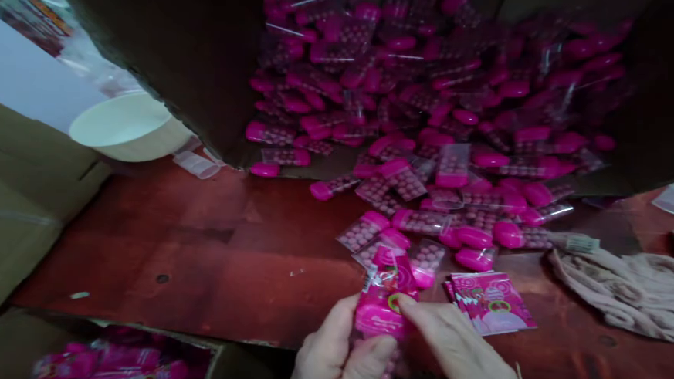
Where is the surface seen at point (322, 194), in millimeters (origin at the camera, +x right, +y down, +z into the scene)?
(-20, 10, 338)

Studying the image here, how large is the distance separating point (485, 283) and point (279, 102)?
440 millimetres

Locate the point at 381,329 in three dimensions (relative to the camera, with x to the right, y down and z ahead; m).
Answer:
(0.027, 0.113, 0.136)

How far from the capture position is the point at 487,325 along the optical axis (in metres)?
0.217

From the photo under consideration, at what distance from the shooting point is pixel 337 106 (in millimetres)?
402

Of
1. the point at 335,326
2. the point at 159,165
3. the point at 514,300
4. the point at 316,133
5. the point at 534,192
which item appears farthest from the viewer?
the point at 159,165

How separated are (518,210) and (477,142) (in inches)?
5.79

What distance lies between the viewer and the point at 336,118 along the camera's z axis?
1.264 feet

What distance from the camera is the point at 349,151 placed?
39.6cm

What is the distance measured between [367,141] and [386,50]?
0.514ft

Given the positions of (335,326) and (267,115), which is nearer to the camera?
(335,326)

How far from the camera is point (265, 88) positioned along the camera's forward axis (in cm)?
38.2

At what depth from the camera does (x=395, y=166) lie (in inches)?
12.21

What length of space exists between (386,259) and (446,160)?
8.53 inches

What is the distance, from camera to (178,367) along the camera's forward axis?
33.9cm

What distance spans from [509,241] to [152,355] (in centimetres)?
53.6

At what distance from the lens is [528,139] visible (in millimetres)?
330

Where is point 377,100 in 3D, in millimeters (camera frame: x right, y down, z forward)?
(66, -188, 409)

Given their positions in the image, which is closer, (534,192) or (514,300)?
(514,300)

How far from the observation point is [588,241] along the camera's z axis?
248 millimetres

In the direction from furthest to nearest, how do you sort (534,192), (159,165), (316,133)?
(159,165), (316,133), (534,192)

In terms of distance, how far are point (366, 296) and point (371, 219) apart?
0.161 metres
